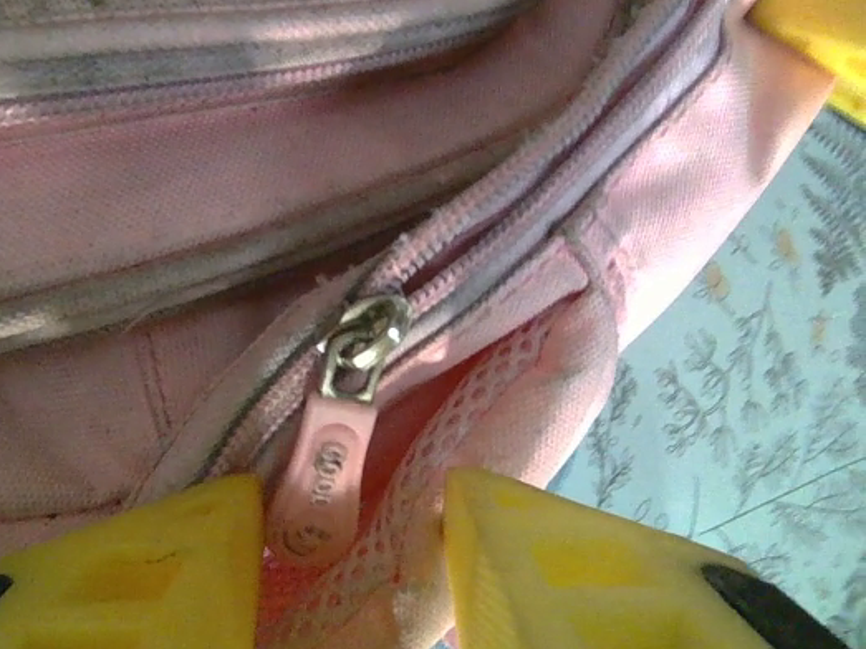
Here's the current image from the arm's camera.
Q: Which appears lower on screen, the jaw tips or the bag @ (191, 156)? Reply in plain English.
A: The jaw tips are lower in the image.
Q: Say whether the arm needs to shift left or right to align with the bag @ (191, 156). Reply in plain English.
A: Left, as far as I can tell.
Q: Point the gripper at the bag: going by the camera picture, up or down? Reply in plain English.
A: Shift up.
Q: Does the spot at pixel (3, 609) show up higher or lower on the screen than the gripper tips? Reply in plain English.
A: In the photo, the spot at pixel (3, 609) appears lower than the gripper tips.
